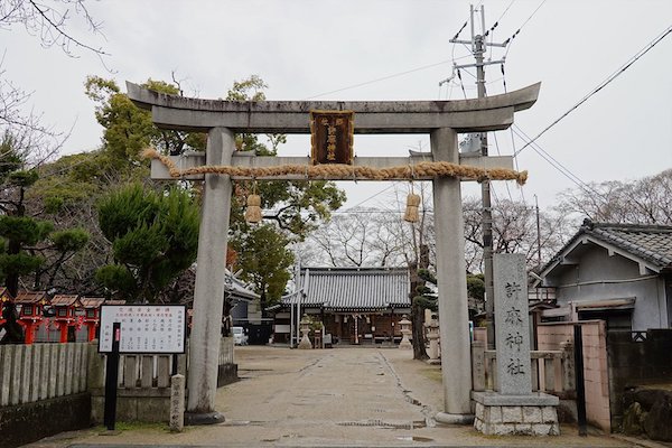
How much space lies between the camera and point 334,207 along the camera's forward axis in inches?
1099

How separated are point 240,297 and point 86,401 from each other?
19.6 meters

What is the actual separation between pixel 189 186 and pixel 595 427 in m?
16.2

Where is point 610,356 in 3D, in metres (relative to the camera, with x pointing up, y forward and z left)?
(-2.10, 9.19, -4.35)

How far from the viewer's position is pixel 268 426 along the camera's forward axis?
977 cm

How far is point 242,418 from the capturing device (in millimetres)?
10586

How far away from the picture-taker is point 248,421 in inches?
402

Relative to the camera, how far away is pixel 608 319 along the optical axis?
14461mm

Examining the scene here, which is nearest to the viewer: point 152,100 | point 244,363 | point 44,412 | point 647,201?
point 44,412

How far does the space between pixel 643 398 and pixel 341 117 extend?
6615 mm

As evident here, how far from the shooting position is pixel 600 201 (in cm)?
3688

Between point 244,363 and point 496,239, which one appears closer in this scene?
point 244,363

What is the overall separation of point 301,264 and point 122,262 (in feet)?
133

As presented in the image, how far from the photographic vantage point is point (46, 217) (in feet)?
61.2

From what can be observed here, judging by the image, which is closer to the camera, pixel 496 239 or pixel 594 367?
pixel 594 367

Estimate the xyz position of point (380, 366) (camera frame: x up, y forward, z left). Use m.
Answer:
(-5.97, 24.25, -1.85)

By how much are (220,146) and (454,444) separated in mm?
6303

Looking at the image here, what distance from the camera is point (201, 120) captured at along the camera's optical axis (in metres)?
10.4

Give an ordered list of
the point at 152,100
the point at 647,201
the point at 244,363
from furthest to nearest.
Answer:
the point at 647,201 → the point at 244,363 → the point at 152,100

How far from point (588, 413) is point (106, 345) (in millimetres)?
8150

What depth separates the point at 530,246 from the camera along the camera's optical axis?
38781mm

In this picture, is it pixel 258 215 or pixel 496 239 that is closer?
pixel 258 215

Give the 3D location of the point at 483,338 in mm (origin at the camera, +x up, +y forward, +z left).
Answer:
(-2998, 15148, -3846)
